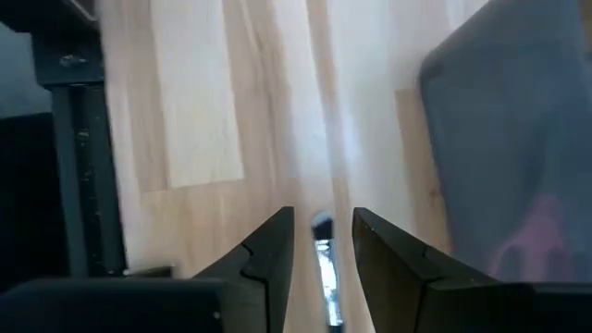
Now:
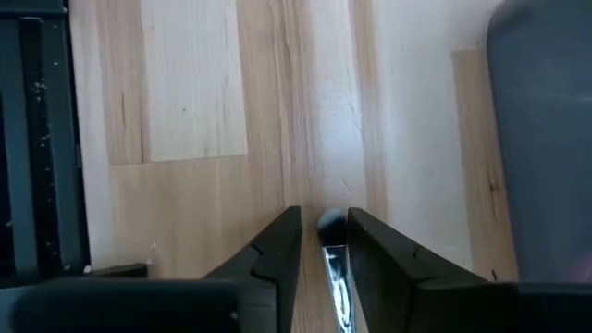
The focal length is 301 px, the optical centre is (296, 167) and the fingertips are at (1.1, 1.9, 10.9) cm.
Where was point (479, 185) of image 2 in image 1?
[421, 192]
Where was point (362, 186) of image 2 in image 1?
[331, 199]
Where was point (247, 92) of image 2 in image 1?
[241, 132]
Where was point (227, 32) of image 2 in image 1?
[223, 88]
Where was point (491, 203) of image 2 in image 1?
[432, 205]
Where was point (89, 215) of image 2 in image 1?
[125, 231]
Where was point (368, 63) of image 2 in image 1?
[331, 104]
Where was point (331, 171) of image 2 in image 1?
[307, 188]
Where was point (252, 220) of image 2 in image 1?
[247, 227]
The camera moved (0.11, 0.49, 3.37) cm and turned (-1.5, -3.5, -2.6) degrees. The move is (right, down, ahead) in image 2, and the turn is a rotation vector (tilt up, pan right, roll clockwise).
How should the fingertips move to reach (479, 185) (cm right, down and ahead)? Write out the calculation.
Same point in image 1: (421, 192)
Lens distortion: small
With the camera's turn undone = (421, 192) rotated by (1.5, 3.5, 2.6) degrees = (442, 191)
Shift in x = 442 − 479 = -37 px
Pixels from centre = 442 − 296 = 146 px
Depth = (focal length × move right − pixels from centre × move ahead) / shift = (301 × 0.11 − 146 × 3.37) / (-37) = (33.11 − 492.02) / (-37) = -458.91 / (-37) = 12.4 cm
Right of the camera = (x − centre x) × depth / focal length = (479 − 296) × 12.4 / 301 = 7.5 cm
Down from the camera = (y − centre y) × depth / focal length = (185 − 167) × 12.4 / 301 = 0.7 cm
Offset = (right, down, depth) − fingertips = (7.5, 0.7, 12.4) − (1.1, 1.9, 10.9) = (6.4, -1.2, 1.5) cm
Between the fingers? no
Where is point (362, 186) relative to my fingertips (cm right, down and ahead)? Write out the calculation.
Same point in image 1: (331, 199)
Lens distortion: small
With the camera's turn undone = (331, 199) rotated by (1.5, 3.5, 2.6) degrees = (348, 193)
Shift in x = 348 − 362 = -14 px
Pixels from centre = 348 − 296 = 52 px
Depth = (focal length × move right − pixels from centre × move ahead) / shift = (301 × 0.11 − 52 × 3.37) / (-14) = (33.11 − 175.24) / (-14) = -142.13 / (-14) = 10.2 cm
Right of the camera = (x − centre x) × depth / focal length = (362 − 296) × 10.2 / 301 = 2.2 cm
Down from the camera = (y − centre y) × depth / focal length = (186 − 167) × 10.2 / 301 = 0.6 cm
Offset = (right, down, depth) − fingertips = (2.2, 0.6, 10.2) − (1.1, 1.9, 10.9) = (1.1, -1.3, -0.7) cm
Between the fingers? maybe
